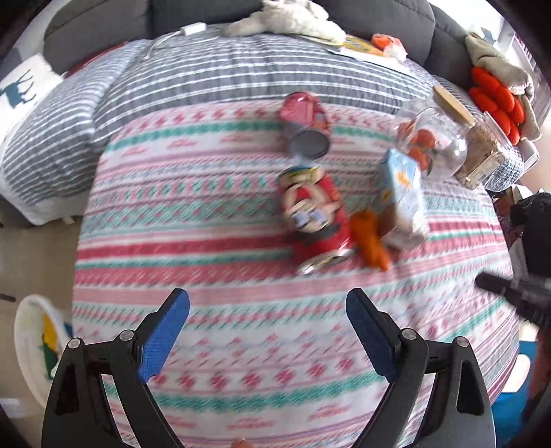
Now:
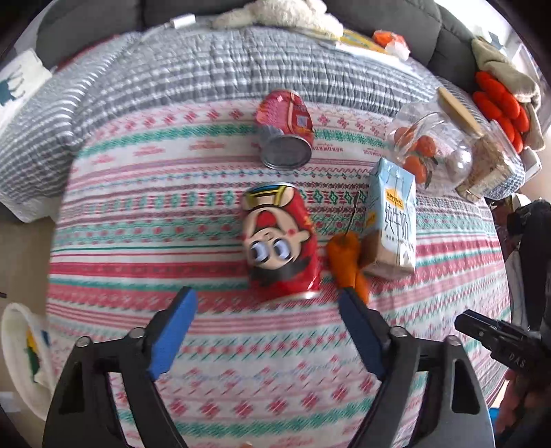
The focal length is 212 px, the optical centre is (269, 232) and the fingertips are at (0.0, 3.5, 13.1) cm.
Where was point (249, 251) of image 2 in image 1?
[290, 220]
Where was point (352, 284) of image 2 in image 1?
[374, 252]
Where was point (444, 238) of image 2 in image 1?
[448, 218]
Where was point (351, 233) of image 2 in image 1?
[369, 210]
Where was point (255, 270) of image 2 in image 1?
[296, 234]
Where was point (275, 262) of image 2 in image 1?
[313, 226]
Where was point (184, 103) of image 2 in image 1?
[208, 103]
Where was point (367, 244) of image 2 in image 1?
[385, 216]
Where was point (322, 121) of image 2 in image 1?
[335, 119]
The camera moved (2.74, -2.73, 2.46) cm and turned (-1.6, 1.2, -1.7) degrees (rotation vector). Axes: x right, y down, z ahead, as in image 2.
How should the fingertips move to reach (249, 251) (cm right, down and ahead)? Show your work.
In image 1: (290, 220)
Lens distortion: small
Without the rotation = (290, 220) rotated by (1.6, -1.2, 1.7) degrees = (286, 215)
Shift in x = 286 - 249 = 37 px
Pixels from centre = 286 - 269 = 17 px
Depth = (focal length · move right - pixels from centre · move ahead) / shift = (212 · 2.74 - 17 · 2.46) / 37 = (580.88 - 41.82) / 37 = 539.06 / 37 = 14.6 cm
Right of the camera = (x - centre x) · depth / focal length = (249 - 269) · 14.6 / 212 = -1.4 cm
Down from the camera = (y - centre y) · depth / focal length = (251 - 232) · 14.6 / 212 = 1.3 cm
Offset = (right, down, depth) - fingertips = (-1.4, 1.3, 14.6) - (0.0, 3.5, 13.1) = (-1.4, -2.2, 1.5) cm
Is that point where the fingertips would close? no
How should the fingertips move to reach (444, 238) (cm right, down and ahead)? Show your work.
In image 1: (448, 218)
Lens distortion: too large to triangulate
Depth by eye ≈ 19.8 cm
Right of the camera ≈ 22.2 cm
Down from the camera ≈ 0.8 cm
Offset = (right, down, depth) - fingertips = (22.2, 0.8, 19.8) - (0.0, 3.5, 13.1) = (22.2, -2.7, 6.7) cm
Is that point where the fingertips would close? no
